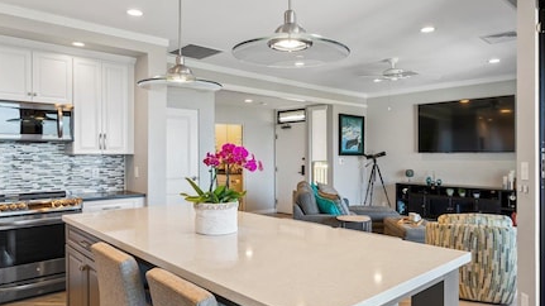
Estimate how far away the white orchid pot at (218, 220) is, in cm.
207.0
